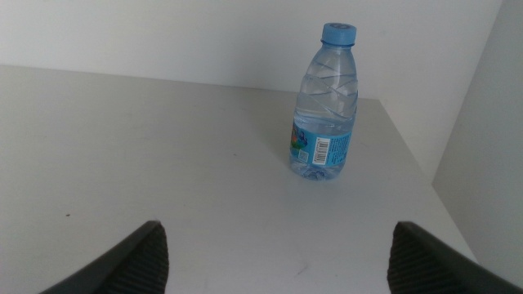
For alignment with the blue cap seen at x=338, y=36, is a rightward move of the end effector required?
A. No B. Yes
B
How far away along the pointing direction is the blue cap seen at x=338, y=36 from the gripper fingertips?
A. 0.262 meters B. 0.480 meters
A
